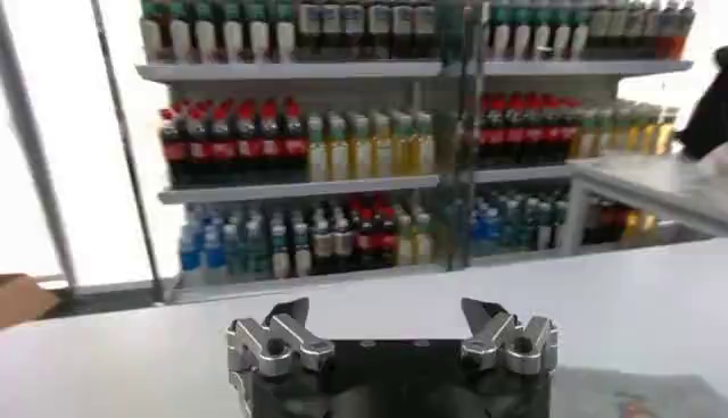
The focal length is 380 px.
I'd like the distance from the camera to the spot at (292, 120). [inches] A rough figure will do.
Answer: 46 inches.
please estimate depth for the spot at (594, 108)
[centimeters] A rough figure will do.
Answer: 138 centimeters.
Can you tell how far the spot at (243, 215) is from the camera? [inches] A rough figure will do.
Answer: 52 inches.
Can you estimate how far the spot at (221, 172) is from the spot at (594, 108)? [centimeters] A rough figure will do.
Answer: 134 centimeters.
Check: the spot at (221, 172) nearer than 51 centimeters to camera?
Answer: No.
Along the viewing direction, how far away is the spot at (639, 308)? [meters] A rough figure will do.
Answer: 0.43 meters.
